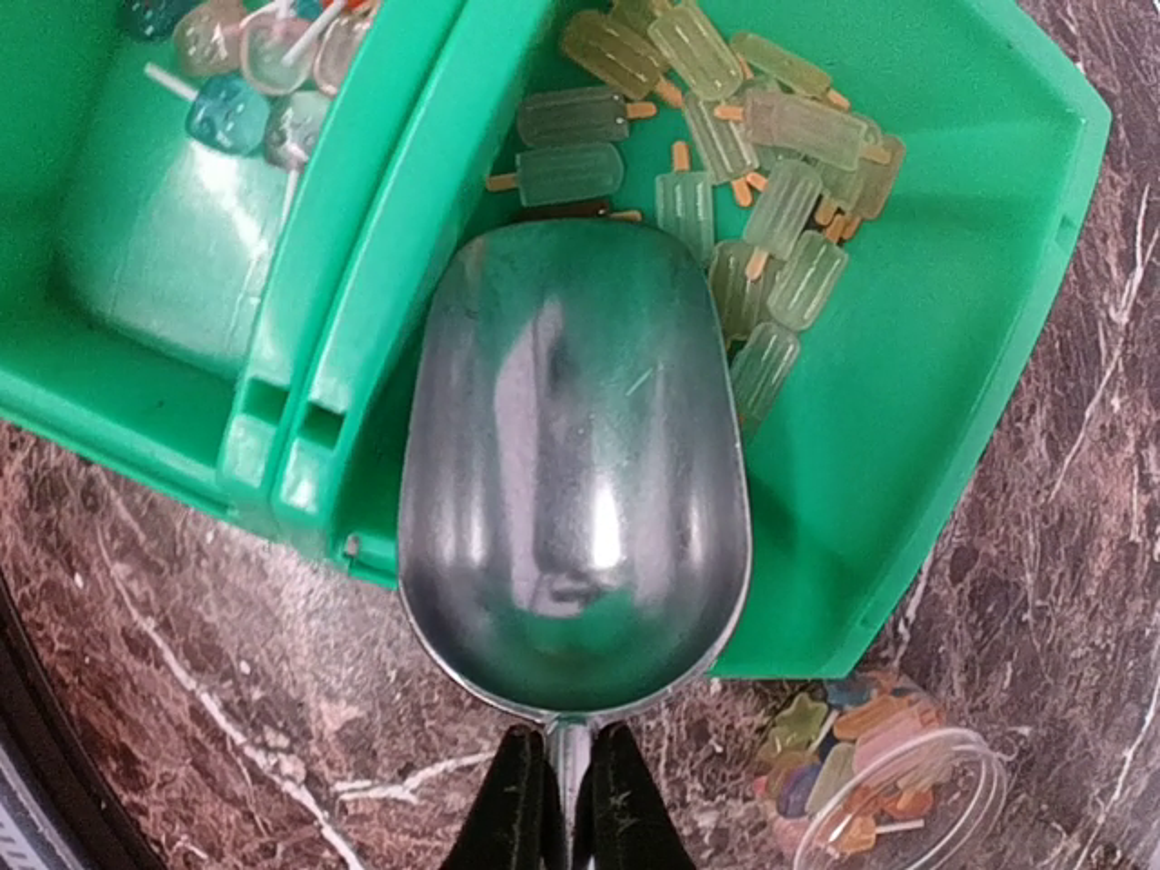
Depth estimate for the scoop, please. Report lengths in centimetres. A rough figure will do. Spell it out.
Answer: ten centimetres
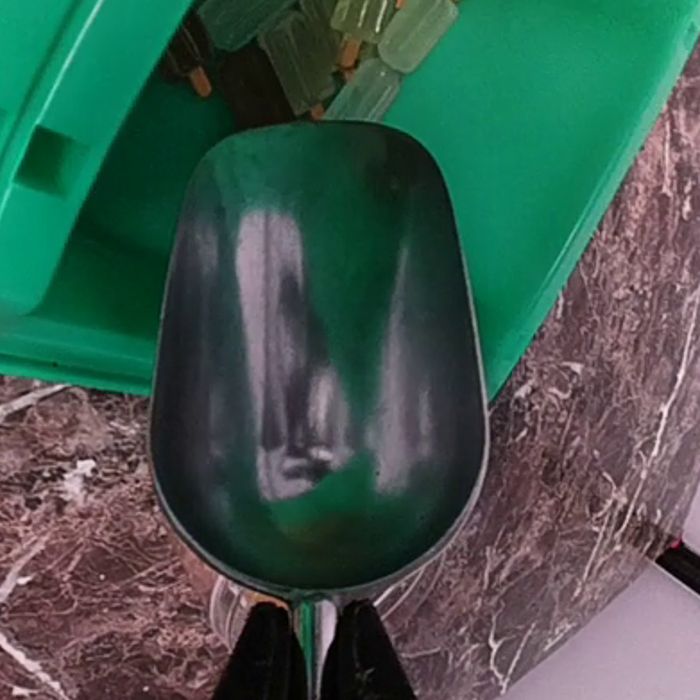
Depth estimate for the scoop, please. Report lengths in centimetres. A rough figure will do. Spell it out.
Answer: ten centimetres
